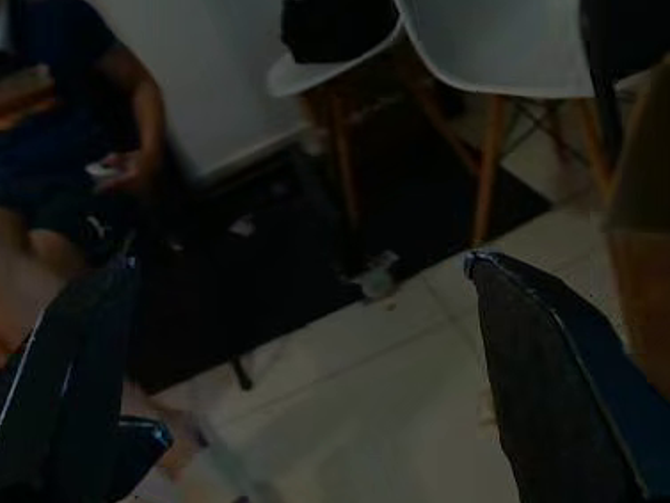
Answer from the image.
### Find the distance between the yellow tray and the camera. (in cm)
no yellow tray in this image

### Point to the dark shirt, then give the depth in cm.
<20, 103>, 129.1 centimeters

